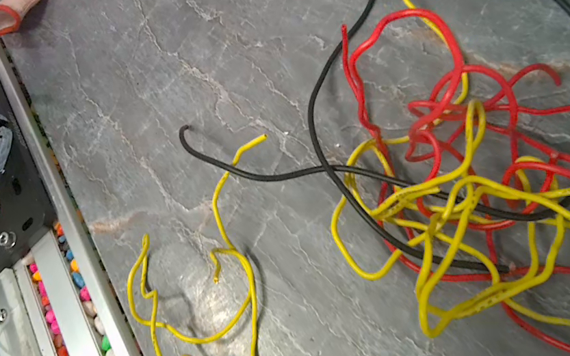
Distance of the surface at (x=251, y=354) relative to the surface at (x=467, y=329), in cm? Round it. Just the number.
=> 11
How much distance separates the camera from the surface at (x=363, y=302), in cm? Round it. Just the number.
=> 25
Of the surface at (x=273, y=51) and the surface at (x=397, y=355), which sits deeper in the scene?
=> surface at (x=273, y=51)
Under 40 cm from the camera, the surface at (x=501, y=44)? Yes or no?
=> yes
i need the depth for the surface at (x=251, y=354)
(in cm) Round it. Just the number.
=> 26
